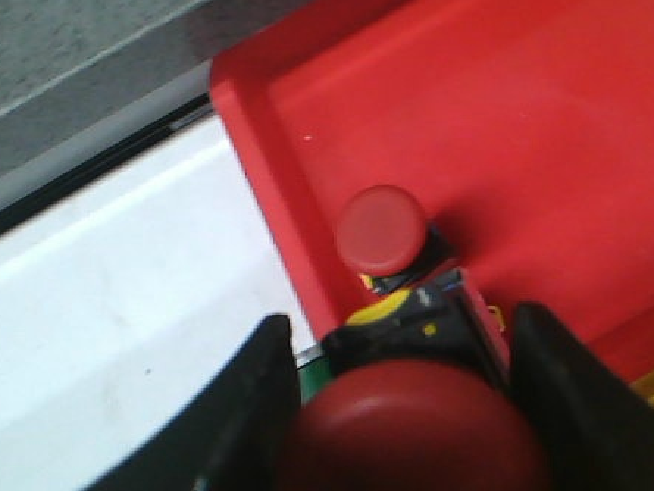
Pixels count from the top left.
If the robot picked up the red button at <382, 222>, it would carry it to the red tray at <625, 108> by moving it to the right in the frame.
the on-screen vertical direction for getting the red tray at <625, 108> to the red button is down
